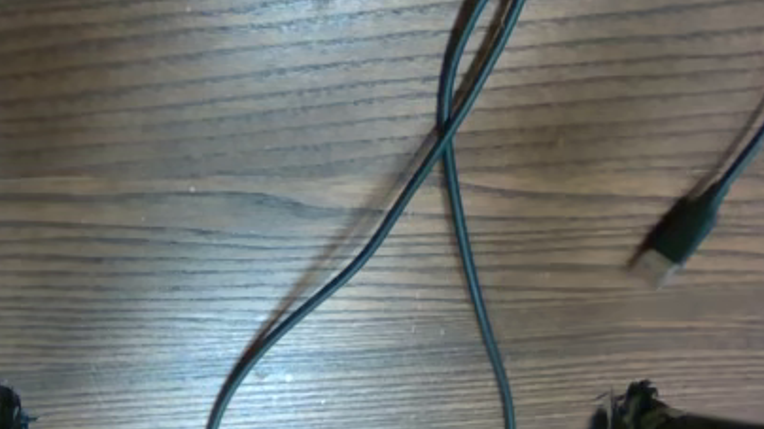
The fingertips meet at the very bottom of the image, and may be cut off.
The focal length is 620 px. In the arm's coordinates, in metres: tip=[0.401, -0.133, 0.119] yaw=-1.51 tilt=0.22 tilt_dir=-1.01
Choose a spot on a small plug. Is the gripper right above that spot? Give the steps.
Small plug: at (683, 229)
Where the gripper would land: (251, 180)
Error right in the image ≈ 0.175 m
Error up in the image ≈ -0.030 m
Image right, in the arm's axes = (cos(yaw), sin(yaw)) = (cos(-1.51), sin(-1.51)) = (0.061, -0.998)
Image up, in the arm's axes = (-sin(yaw), cos(yaw)) = (0.998, 0.061)
Move = error right × image right + error up × image up = 0.175 × (0.061, -0.998) + (-0.030) × (0.998, 0.061) = (-0.019, -0.176) m
Goal = tip + move = (0.401, -0.133) + (-0.019, -0.176) = (0.382, -0.309) m
Length of the move = √((-0.019)² + (-0.176)²) = 0.177 m
Lined up (within 0.02 m)? 0.177 ≥ 0.02, so no
